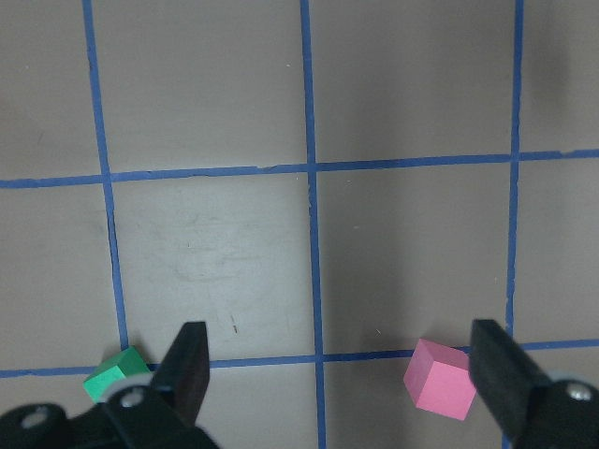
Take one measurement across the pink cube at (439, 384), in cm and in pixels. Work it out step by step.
True span ≈ 7.8 cm
Edge pixels: (431, 410), (451, 348)
Span in the image = √((451 - 431)² + (410 - 348)²) = 65 px
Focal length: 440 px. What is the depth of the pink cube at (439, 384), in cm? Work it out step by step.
Distance = focal length · true span / span in the image = 440 · 7.8 / 65 = 52.8 cm
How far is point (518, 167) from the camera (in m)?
0.515
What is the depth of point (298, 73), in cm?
49.3
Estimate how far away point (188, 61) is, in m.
0.488
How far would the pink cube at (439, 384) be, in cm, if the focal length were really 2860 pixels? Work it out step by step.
Distance = focal length · true span / span in the image = 2860 · 7.8 / 65 = 343.2 cm
